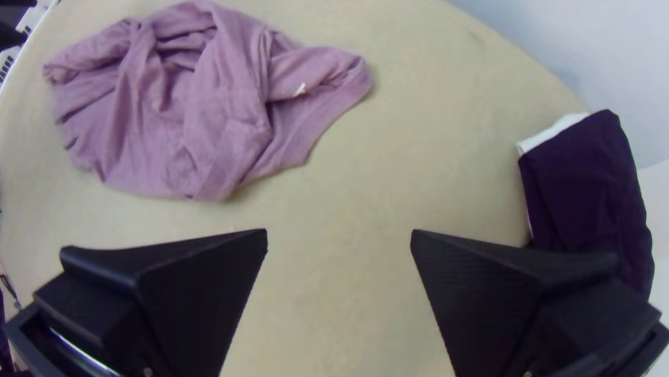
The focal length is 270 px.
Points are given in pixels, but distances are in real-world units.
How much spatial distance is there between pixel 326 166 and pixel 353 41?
5.70 inches

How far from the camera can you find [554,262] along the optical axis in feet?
0.162

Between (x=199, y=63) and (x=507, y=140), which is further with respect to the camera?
(x=507, y=140)

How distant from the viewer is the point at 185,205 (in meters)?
0.229

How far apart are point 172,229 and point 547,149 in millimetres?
371

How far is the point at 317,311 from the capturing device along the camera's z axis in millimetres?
222

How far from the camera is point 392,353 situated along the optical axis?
0.717 ft

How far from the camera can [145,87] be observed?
23.6 centimetres

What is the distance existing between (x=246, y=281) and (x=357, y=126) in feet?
0.621

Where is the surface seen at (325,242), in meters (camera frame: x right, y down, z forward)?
(-0.008, 0.047, 0.232)

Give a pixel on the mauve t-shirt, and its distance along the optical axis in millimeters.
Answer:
[225,135], 234 millimeters

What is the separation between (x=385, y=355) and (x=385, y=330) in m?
0.027

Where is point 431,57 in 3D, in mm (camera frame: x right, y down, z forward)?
(110, -147, 270)

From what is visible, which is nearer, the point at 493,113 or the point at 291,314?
the point at 291,314

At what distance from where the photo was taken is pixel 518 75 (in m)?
0.276

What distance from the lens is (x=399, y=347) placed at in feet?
0.721

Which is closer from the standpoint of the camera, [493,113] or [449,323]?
[449,323]

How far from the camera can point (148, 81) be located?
0.767ft
